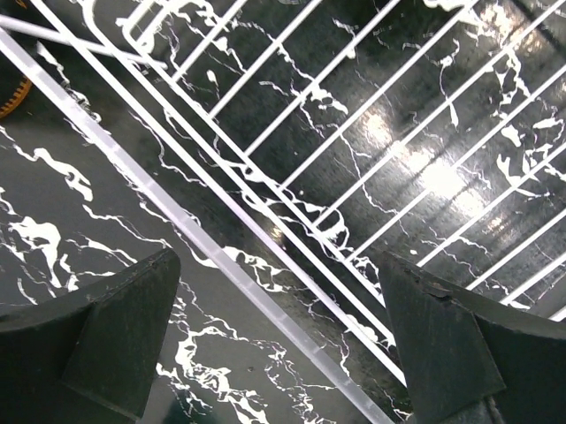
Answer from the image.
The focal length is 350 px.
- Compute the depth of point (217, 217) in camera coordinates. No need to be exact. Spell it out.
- twenty-four centimetres
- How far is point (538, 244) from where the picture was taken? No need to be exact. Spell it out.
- twenty-two centimetres
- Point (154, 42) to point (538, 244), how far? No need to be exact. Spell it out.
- twenty-eight centimetres
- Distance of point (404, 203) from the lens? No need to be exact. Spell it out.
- twenty-two centimetres
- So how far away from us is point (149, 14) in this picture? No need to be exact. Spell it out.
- twenty-two centimetres
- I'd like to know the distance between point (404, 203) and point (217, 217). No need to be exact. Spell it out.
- twelve centimetres
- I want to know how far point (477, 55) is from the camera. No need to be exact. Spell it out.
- twenty-one centimetres
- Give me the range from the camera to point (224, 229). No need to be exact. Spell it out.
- twenty-four centimetres
